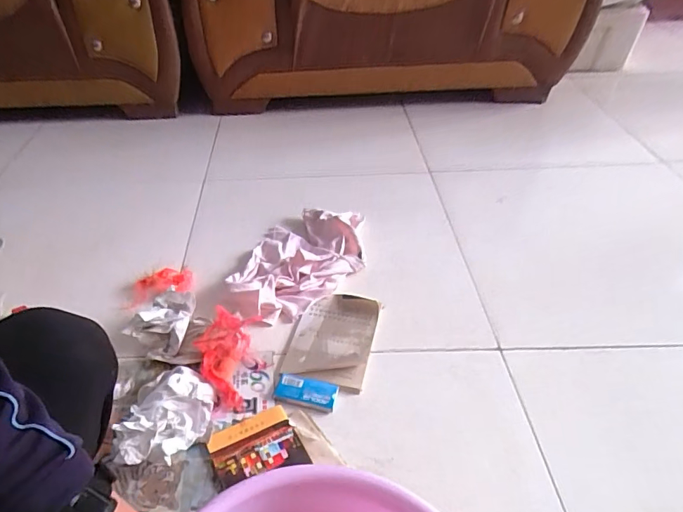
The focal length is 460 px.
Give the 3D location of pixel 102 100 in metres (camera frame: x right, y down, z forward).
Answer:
(-0.813, -0.518, 1.530)

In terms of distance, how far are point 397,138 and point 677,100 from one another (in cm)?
94.5

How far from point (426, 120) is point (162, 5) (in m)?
0.856

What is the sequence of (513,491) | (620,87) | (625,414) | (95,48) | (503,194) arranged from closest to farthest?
(513,491) → (625,414) → (503,194) → (95,48) → (620,87)

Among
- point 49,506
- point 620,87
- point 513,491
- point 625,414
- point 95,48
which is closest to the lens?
point 49,506

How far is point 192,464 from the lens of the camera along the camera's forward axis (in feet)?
2.025

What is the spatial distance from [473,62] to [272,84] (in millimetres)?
610

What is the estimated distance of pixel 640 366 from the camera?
0.798 meters

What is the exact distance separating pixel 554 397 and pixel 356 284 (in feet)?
1.307

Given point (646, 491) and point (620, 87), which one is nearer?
point (646, 491)

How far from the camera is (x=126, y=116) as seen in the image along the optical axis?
1556 mm

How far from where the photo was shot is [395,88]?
5.054 feet

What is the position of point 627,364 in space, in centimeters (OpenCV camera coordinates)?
(46.5, 18.4, 79.9)

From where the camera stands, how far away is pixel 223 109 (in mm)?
1581

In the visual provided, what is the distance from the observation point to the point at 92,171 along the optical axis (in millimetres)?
1710

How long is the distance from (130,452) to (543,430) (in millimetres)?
613

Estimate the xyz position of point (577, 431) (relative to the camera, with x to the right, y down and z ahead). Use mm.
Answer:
(353, 271, 715)

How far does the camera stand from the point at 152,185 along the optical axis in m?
1.711

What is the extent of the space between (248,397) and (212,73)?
3.841ft

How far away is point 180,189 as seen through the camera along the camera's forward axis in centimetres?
169.7

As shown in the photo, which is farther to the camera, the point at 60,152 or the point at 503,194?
the point at 60,152

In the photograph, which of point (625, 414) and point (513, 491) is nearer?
point (513, 491)

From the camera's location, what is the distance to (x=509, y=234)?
1.170m
